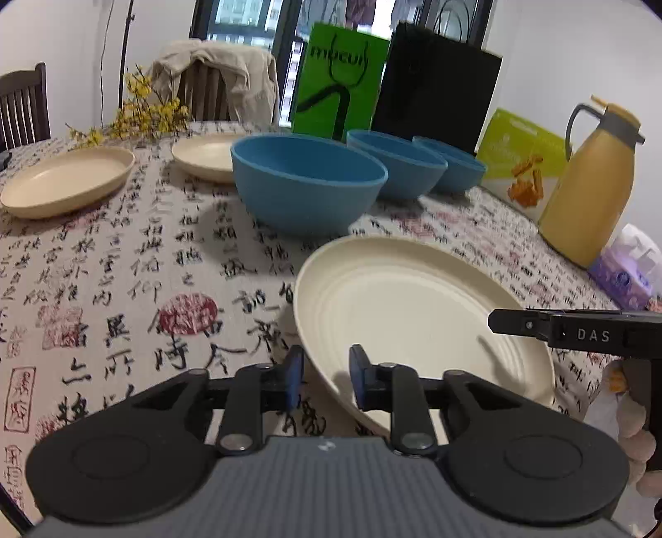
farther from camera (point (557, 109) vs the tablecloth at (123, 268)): Point (557, 109).
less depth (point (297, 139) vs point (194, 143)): Point (297, 139).
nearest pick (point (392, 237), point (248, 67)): Point (392, 237).
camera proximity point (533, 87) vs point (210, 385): Point (210, 385).
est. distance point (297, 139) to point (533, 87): 117.8 in.
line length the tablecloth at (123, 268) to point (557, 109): 118.8 in.
